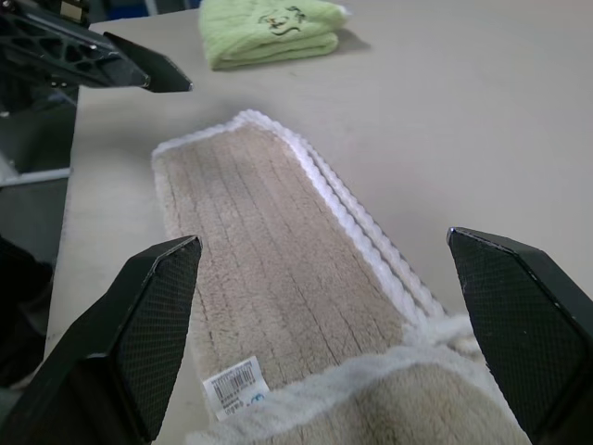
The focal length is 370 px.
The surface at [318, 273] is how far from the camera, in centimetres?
19.4cm
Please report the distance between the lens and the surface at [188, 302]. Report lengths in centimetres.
9.2cm
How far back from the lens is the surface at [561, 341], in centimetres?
6.1cm
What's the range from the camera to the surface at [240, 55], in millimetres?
389mm
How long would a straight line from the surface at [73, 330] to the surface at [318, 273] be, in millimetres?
144mm
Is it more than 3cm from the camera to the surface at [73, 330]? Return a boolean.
true
